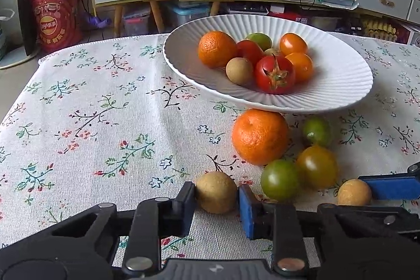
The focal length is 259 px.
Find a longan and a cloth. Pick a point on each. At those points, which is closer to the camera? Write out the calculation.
Longan: pixel (215, 192), depth ≈ 14.6 cm
Cloth: pixel (85, 135), depth ≈ 20.3 cm
Comparison: 14.6 < 20.3
Closer: longan
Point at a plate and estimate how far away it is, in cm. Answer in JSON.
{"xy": [338, 87], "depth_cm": 22.0}
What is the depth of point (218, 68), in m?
0.239
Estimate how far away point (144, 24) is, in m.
1.101
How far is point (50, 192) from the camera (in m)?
0.158
